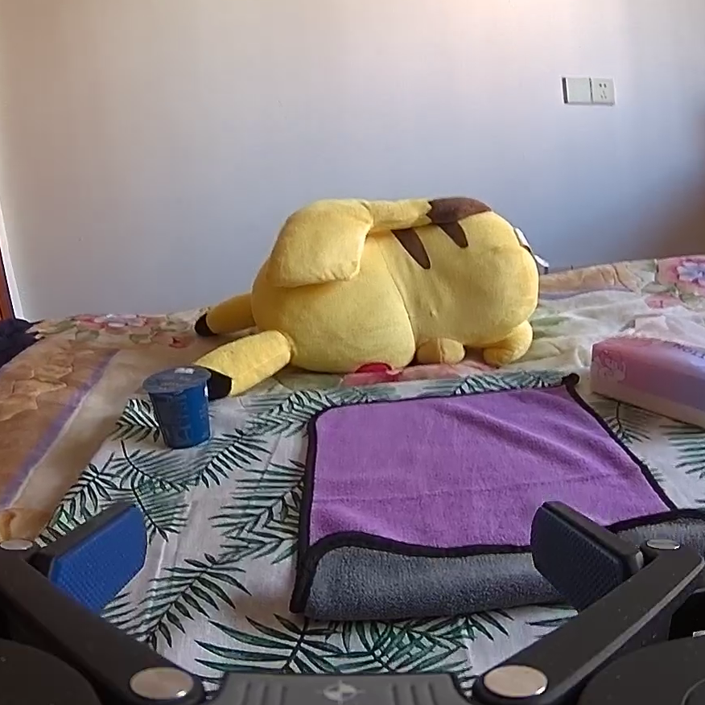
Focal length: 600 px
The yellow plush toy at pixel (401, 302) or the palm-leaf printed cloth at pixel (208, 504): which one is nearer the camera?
the palm-leaf printed cloth

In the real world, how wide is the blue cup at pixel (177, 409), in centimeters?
about 5.5 cm

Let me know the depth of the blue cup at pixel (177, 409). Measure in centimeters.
about 54.5 cm

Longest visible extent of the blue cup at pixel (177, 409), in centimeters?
about 7.9 cm

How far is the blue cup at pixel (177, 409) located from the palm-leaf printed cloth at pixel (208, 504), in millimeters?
about 115 mm

